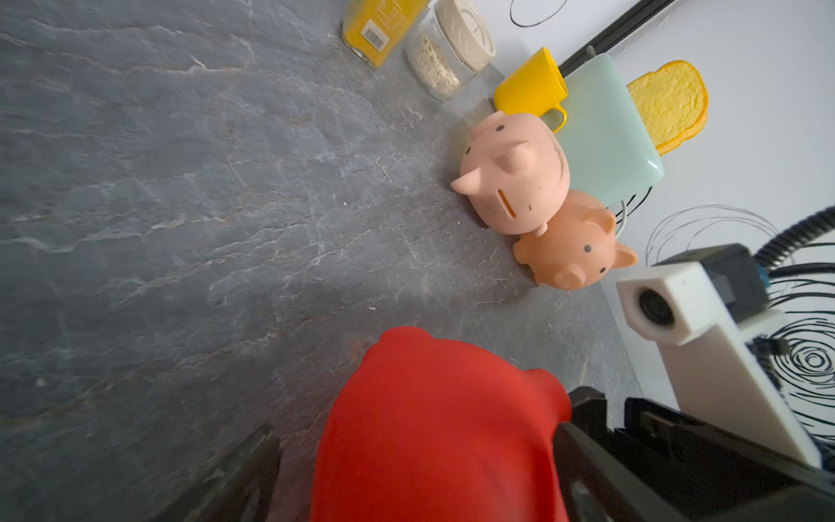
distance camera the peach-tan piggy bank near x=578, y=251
About 31 centimetres.
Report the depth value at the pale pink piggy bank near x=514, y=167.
About 26 centimetres.
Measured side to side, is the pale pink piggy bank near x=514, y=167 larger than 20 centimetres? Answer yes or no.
No.
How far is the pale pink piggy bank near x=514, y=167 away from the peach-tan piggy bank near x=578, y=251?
About 12 centimetres.
